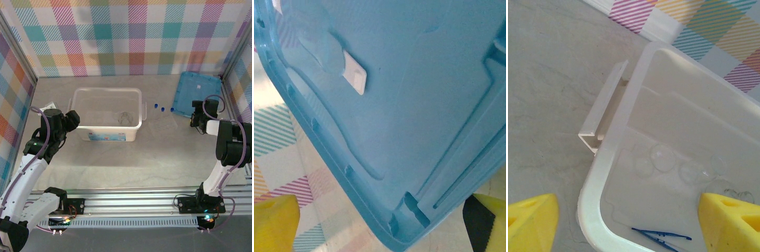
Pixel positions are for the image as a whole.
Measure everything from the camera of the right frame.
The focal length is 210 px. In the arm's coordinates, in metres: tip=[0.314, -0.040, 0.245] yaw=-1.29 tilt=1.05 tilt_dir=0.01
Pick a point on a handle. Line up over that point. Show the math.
Handle: at (603, 113)
Where the gripper would land: (593, 218)
Gap right in the picture ≈ 0.002 m
Gap up in the picture ≈ 0.082 m
Picture right, in the arm's axes = (cos(yaw), sin(yaw)) = (cos(-1.29), sin(-1.29)) = (0.277, -0.961)
Picture up, in the arm's axes = (-sin(yaw), cos(yaw)) = (0.961, 0.277)
Move = gap right × picture right + gap up × picture up = 0.002 × (0.277, -0.961) + 0.082 × (0.961, 0.277) = (0.079, 0.021) m
Target = tip + move = (0.314, -0.040) + (0.079, 0.021) = (0.393, -0.019) m
Distance to move = √(0.079² + 0.021²) = 0.082 m
Lined up before moving (within 0.02 m)? 0.082 ≥ 0.02, so no
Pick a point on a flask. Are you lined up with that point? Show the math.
Flask: at (661, 157)
Where the gripper would land: (593, 218)
Gap right in the picture ≈ 0.172 m
Gap up in the picture ≈ 0.130 m
Picture right, in the arm's axes = (cos(yaw), sin(yaw)) = (cos(-1.29), sin(-1.29)) = (0.277, -0.961)
Picture up, in the arm's axes = (-sin(yaw), cos(yaw)) = (0.961, 0.277)
Move = gap right × picture right + gap up × picture up = 0.172 × (0.277, -0.961) + 0.130 × (0.961, 0.277) = (0.173, -0.129) m
Target = tip + move = (0.314, -0.040) + (0.173, -0.129) = (0.487, -0.169) m
Distance to move = √(0.173² + (-0.129)²) = 0.216 m
Lined up (within 0.02 m)? 0.216 ≥ 0.02, so no
